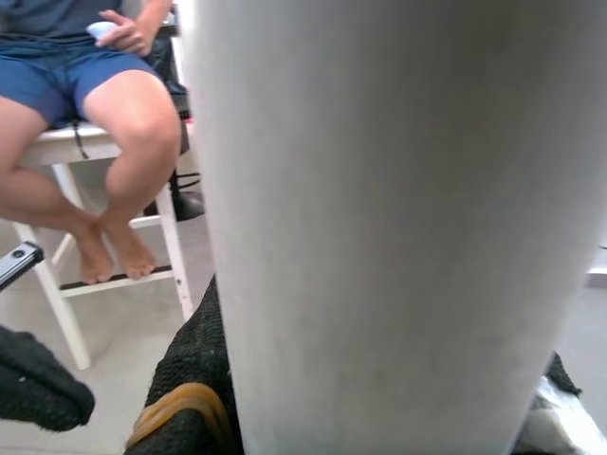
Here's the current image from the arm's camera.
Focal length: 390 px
Relative to the camera, point (195, 71) sits at a depth of 0.05 m.
The range from the camera to point (293, 209) is 0.05 m.
The distance from point (422, 128) to point (394, 349) is 0.03 m.
From the viewpoint of this photo, point (363, 69) is 0.04 m away.
The distance from the camera to point (297, 228) is 0.05 m.
The real-world distance between point (363, 69) and point (293, 209) is approximately 0.02 m.
Of point (422, 128) and point (73, 395), the shallower in depth is point (422, 128).
The camera is separated from point (394, 349) by 0.05 m.
